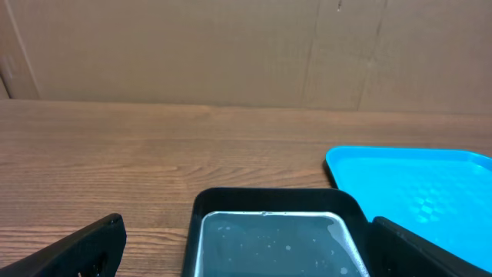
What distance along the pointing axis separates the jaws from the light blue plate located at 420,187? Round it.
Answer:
~9 inches
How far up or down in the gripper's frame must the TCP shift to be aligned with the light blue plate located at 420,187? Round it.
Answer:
6 inches down
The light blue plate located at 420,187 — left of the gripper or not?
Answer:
no
